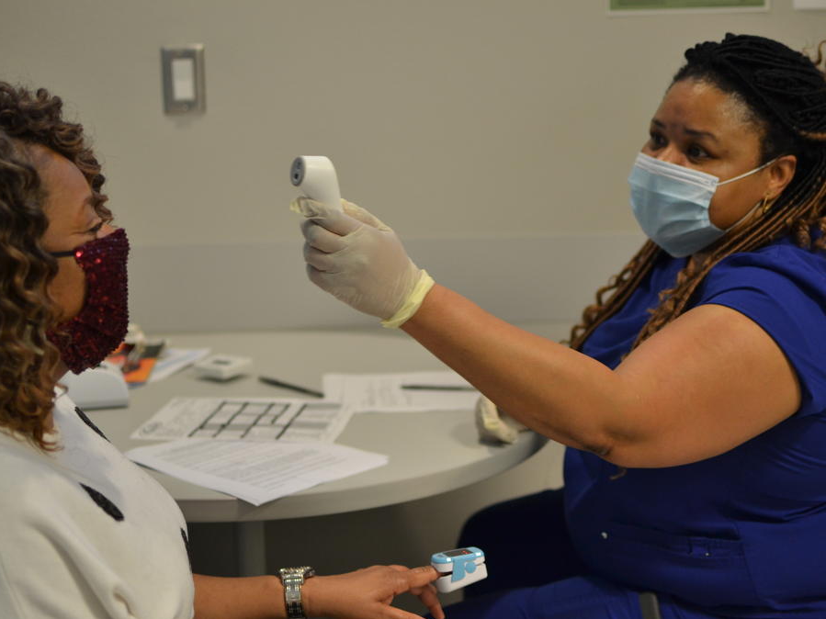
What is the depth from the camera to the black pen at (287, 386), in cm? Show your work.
Edges: (257, 378), (324, 395)
Real size across the view: about 12.7 cm
Size in pixels = sqrt((324 - 257)^2 + (395 - 378)^2) = 69 px
Focal length: about 920 px
Depth = focal length * real size / size in pixels = 920 * 12.7 / 69 = 169.3 cm
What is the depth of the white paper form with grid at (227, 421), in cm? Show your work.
Edges: (146, 420), (349, 419)
Real size across the view: about 33.0 cm
Size in pixels = sqrt((349 - 146)^2 + (420 - 419)^2) = 203 px
Depth = focal length * real size / size in pixels = 920 * 33.0 / 203 = 149.6 cm
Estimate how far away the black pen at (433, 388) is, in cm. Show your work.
Edges: (401, 387), (474, 389)
Real size across the view: about 13.3 cm
Size in pixels = sqrt((474 - 401)^2 + (389 - 387)^2) = 73 px
Depth = focal length * real size / size in pixels = 920 * 13.3 / 73 = 167.6 cm
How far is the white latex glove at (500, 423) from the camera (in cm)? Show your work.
Edges: (479, 396), (526, 432)
Real size across the view: about 8.9 cm
Size in pixels = sqrt((526 - 479)^2 + (432 - 396)^2) = 59 px
Depth = focal length * real size / size in pixels = 920 * 8.9 / 59 = 138.8 cm
